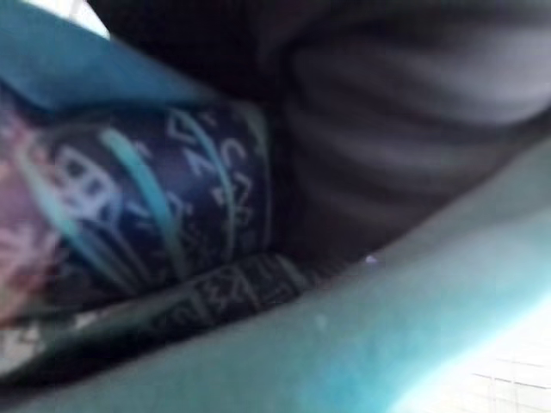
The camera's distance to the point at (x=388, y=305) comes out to 4.9 centimetres.
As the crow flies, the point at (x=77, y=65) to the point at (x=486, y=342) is 10.3 centimetres.
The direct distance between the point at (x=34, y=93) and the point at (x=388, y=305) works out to 8.6 centimetres.
